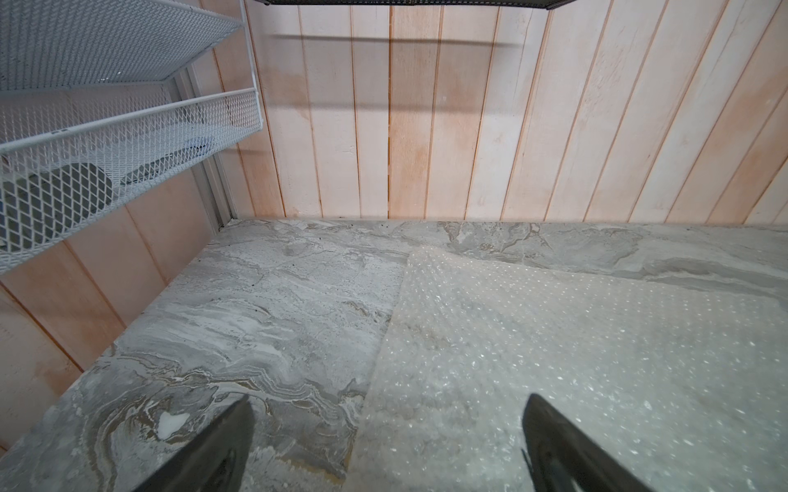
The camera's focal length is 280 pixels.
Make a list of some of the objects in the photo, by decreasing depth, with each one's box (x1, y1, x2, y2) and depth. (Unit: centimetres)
1. dark green object: [120, 137, 213, 185]; 28.2 cm
2. clear bubble wrap sheet: [344, 248, 788, 492]; 21.7 cm

